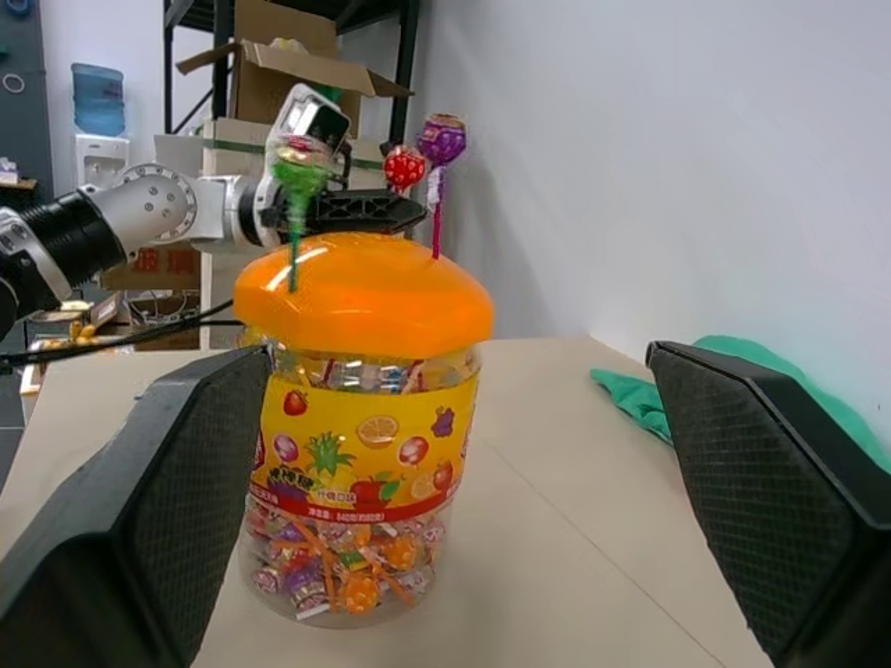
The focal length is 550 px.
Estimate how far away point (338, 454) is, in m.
0.29
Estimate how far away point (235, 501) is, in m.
0.08
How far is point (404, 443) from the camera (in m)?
0.29
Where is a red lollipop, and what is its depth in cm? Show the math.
Position in the image: (404, 166)
Edges: (391, 150), (416, 182)
Size in the image = sqrt((416 - 391)^2 + (182 - 150)^2) = 41 px
Physical size ≈ 2.7 cm
Distance = focal length * physical size / size in the image = 550 * 2.7 / 41 = 36.2 cm
